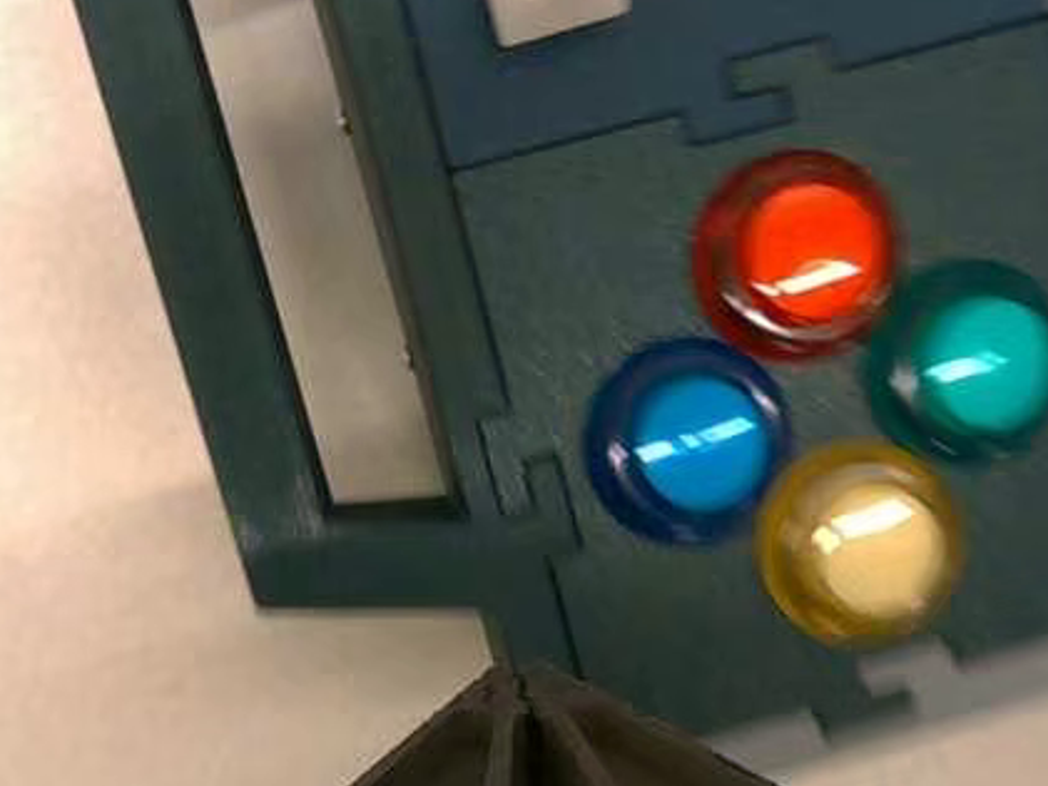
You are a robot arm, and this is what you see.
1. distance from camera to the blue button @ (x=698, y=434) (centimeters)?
16.3 centimeters
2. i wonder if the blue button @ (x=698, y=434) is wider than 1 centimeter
yes
